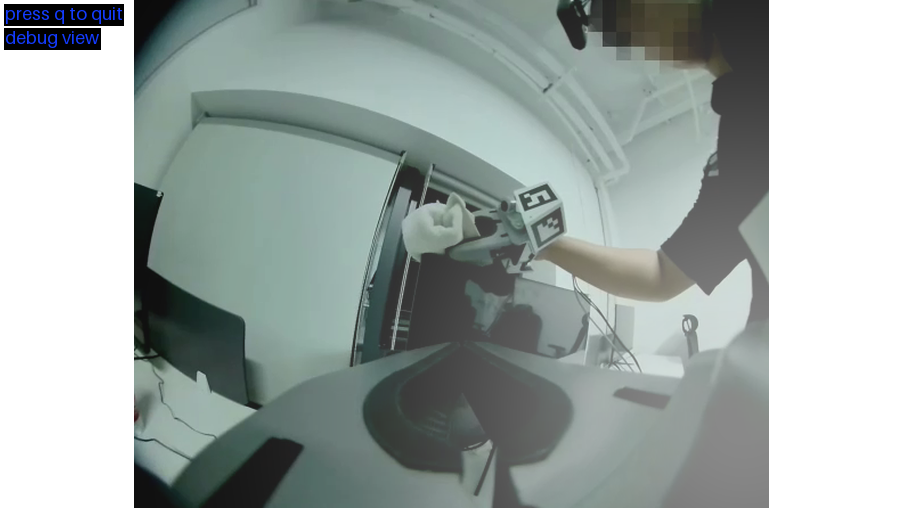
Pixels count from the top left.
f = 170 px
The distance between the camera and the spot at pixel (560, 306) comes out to 393 mm.
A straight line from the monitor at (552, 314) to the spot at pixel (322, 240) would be 733 mm long.
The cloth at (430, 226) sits 229 mm from the camera.
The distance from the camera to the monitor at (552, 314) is 372 mm.
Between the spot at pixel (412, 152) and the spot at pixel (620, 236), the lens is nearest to the spot at pixel (412, 152).
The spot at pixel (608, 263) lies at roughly 218 mm from the camera.
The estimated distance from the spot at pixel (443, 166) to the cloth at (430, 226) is 671 mm.
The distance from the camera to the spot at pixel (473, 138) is 716 mm.
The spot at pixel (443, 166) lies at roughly 780 mm from the camera.
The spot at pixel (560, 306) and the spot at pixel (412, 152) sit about 822 mm from each other.
